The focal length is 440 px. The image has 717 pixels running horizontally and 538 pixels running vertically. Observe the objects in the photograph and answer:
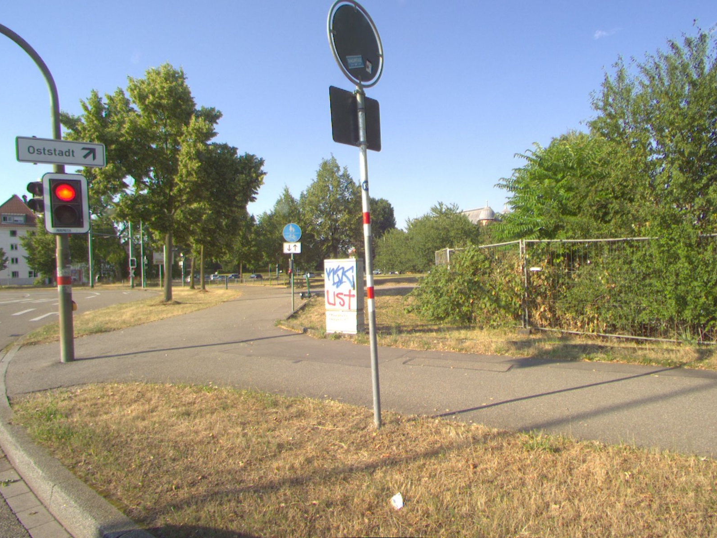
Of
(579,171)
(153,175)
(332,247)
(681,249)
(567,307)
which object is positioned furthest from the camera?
(332,247)

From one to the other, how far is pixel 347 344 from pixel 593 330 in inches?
189

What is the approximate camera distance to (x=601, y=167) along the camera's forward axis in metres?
8.58

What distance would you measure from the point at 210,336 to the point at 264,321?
2642 mm

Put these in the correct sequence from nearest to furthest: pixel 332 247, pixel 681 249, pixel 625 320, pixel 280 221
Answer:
1. pixel 681 249
2. pixel 625 320
3. pixel 332 247
4. pixel 280 221

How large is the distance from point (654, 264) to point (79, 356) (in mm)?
10647

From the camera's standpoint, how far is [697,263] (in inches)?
278

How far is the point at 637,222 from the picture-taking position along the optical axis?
8840mm

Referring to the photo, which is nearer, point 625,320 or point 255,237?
point 625,320

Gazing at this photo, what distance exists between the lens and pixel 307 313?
13859mm

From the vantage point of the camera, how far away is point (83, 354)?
338 inches

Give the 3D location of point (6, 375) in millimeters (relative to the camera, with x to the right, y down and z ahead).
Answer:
(-5531, 1610, 7205)

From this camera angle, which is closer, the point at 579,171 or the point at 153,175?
the point at 579,171

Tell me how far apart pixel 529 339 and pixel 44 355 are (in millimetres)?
9021

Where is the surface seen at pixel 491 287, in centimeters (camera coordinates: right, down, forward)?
(284, 38, 922)

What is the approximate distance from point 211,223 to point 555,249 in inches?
887

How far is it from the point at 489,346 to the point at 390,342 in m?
1.75

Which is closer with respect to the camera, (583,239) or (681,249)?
(681,249)

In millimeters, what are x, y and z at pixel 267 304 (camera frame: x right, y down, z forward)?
(-3669, 1379, 18062)

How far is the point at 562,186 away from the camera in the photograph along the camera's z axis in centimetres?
953

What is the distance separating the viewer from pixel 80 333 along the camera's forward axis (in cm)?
1125

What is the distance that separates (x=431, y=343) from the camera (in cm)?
766

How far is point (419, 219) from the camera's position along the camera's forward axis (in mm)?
64631
